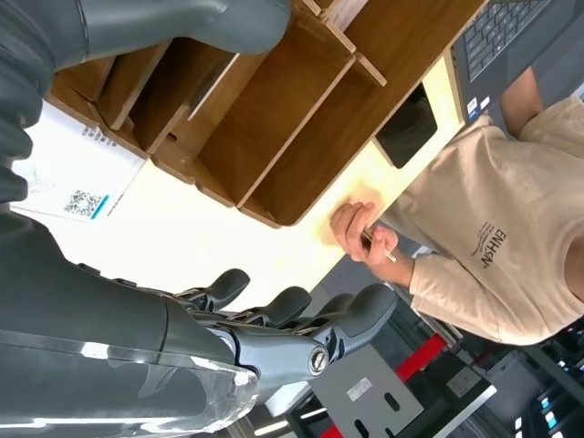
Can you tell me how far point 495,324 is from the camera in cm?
74.3

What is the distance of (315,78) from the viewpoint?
0.216m

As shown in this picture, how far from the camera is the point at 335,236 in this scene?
568 millimetres

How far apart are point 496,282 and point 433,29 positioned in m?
0.681

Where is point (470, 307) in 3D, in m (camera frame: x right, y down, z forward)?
(0.345, 0.173, 0.756)

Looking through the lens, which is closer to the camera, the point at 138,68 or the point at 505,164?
the point at 138,68

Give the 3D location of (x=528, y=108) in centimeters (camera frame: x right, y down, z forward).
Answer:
(51.3, -24.0, 85.0)

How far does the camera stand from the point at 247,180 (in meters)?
0.228

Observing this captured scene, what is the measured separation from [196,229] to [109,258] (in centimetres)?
8.5

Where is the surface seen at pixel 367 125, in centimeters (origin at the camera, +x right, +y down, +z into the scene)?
(4.2, -5.3, 22.2)

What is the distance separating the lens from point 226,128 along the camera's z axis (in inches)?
9.92

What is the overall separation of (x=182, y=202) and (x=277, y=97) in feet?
0.559

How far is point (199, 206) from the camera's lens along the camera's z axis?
14.91 inches

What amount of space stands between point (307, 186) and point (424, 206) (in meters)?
0.714

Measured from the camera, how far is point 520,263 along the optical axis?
2.468ft

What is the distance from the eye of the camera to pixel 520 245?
76.1cm

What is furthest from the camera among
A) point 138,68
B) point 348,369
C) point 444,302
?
point 348,369

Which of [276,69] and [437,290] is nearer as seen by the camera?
[276,69]

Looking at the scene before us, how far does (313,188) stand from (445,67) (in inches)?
14.04

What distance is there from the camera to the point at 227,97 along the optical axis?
9.84 inches

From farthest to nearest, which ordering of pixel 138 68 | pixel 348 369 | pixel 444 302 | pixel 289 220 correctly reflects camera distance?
pixel 348 369 → pixel 444 302 → pixel 289 220 → pixel 138 68

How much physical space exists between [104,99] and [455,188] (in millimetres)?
792

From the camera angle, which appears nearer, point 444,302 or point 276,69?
point 276,69
